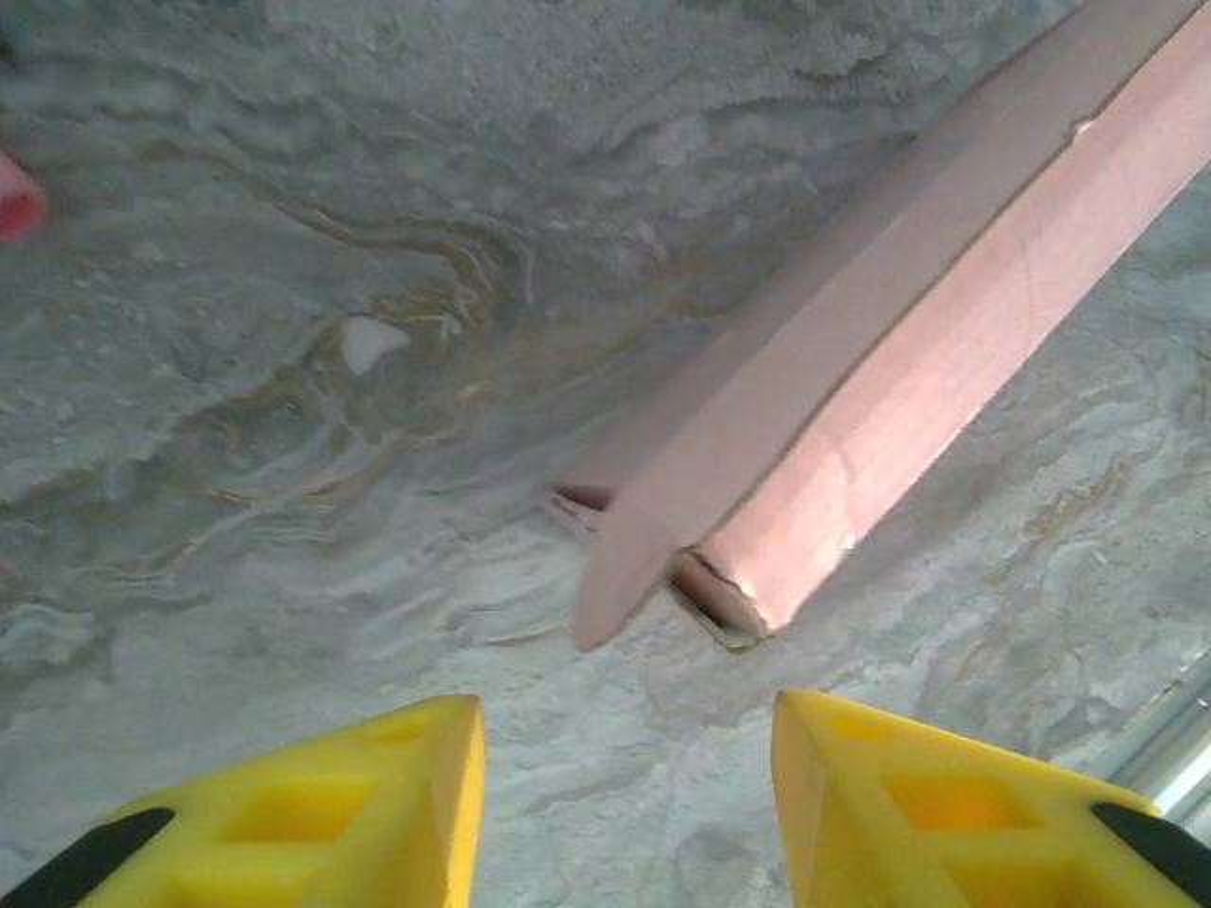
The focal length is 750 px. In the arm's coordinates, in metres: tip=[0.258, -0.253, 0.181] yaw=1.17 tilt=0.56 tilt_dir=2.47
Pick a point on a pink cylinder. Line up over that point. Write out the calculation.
Pink cylinder: at (14, 216)
Going straight down, the gripper lands at: (545, 600)
Gap right in the picture: about -0.158 m
Gap up in the picture: about 0.114 m
Picture right, in the arm's axes = (cos(yaw), sin(yaw)) = (cos(1.17), sin(1.17)) = (0.390, 0.921)
Picture up, in the arm's axes = (-sin(yaw), cos(yaw)) = (-0.921, 0.390)
Move = gap right * picture right + gap up * picture up = -0.158 * (0.390, 0.921) + 0.114 * (-0.921, 0.390) = (-0.167, -0.101) m
Target = tip + move = (0.258, -0.253) + (-0.167, -0.101) = (0.091, -0.354) m
Length of the move = sqrt((-0.167)^2 + (-0.101)^2) = 0.195 m
Lined up before moving (within 0.02 m)? 0.195 >= 0.02, so no
